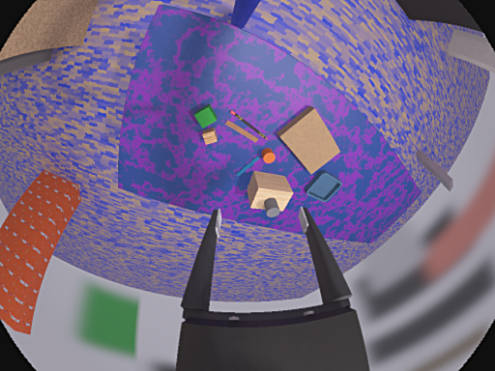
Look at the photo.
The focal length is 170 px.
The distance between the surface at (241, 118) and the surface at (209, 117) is 8cm.
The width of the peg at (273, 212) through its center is 4cm.
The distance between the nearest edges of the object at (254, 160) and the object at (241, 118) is 5cm.
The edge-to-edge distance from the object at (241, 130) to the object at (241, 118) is 1cm.
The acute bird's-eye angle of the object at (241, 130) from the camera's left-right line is 36°.
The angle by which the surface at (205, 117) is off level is 1°.
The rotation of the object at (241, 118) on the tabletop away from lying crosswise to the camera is 41°.
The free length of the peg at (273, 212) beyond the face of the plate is 4cm.
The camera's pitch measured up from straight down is 40°.
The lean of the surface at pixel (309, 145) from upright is 90°.
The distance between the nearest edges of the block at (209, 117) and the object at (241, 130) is 3cm.
